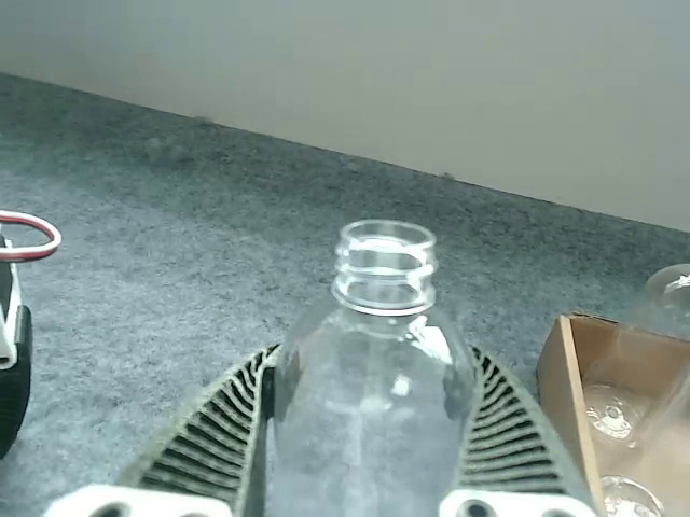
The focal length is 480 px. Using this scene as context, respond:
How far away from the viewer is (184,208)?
14.45 inches

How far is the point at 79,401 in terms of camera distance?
23.2cm

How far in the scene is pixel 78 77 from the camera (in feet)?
1.656

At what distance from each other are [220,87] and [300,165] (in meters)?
0.116

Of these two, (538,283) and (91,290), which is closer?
(91,290)

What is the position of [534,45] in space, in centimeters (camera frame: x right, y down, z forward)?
(13.9, -16.8, 38.4)

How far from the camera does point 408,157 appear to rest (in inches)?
18.21

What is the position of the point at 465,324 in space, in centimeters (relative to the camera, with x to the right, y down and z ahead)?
(6.8, 4.2, 30.8)

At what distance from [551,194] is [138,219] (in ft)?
1.154

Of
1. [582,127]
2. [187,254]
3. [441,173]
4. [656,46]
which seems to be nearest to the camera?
[187,254]

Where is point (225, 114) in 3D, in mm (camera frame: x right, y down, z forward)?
(-131, -144, 485)

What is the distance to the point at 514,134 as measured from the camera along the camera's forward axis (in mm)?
426

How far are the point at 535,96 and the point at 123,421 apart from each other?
1.237 feet

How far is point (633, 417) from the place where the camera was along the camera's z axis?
0.262m

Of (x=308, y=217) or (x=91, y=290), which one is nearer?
(x=91, y=290)

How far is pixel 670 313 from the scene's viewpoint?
21.1cm

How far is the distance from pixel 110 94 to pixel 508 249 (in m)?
0.427

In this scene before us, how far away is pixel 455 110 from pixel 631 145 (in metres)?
0.149

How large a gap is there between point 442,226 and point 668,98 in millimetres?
202

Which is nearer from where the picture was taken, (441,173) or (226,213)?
(226,213)

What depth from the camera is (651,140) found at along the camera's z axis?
1.322 feet

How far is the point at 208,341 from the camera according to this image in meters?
0.270

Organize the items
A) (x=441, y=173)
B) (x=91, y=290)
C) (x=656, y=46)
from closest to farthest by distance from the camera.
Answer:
(x=91, y=290), (x=656, y=46), (x=441, y=173)
